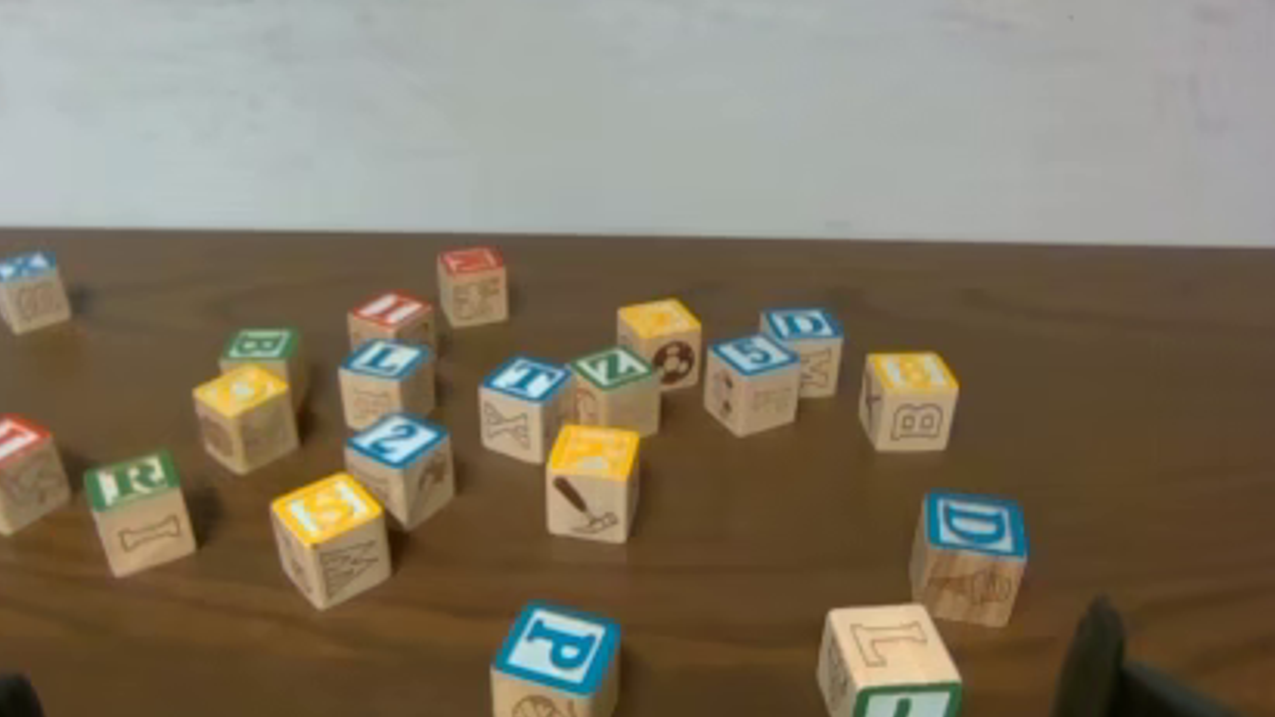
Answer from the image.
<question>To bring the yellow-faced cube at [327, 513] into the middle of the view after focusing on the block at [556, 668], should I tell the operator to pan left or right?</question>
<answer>left</answer>
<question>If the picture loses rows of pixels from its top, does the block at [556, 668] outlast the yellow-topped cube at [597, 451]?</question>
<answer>yes</answer>
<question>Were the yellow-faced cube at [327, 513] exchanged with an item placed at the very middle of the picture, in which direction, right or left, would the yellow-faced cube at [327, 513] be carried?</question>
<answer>right</answer>
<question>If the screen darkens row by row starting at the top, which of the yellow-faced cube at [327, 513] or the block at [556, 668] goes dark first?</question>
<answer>the yellow-faced cube</answer>
